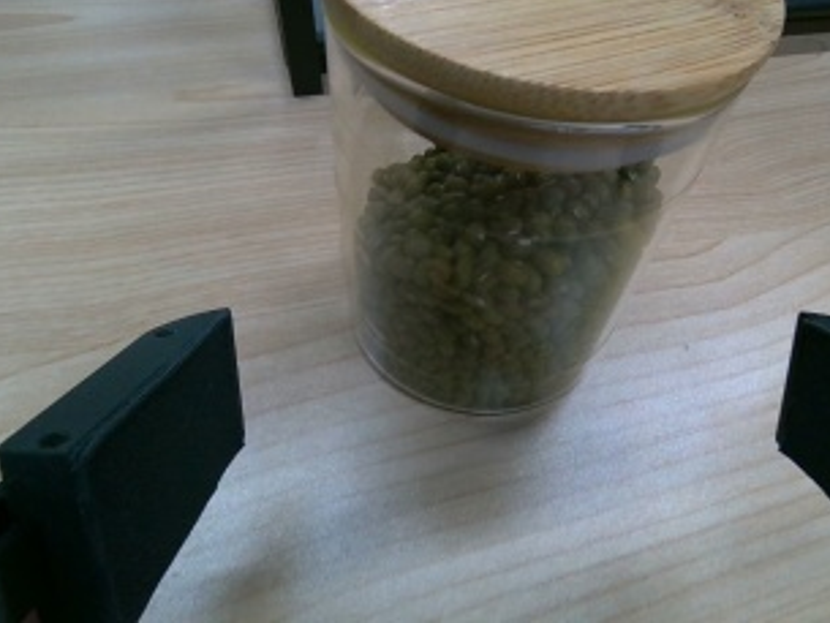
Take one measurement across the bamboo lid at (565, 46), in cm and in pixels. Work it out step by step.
Actual size ≈ 5.3 cm
Opposite edges: (352, 46), (771, 46)
Apparent size = 771 - 352 = 419 px
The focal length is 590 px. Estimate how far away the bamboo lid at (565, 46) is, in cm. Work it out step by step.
Distance = focal length * actual size / apparent size = 590 * 5.3 / 419 = 7.5 cm
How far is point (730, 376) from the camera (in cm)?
14.7
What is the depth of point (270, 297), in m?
0.148
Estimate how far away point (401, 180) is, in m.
0.088
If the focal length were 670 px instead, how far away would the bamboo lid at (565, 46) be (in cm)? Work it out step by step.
Distance = focal length * actual size / apparent size = 670 * 5.3 / 419 = 8.5 cm
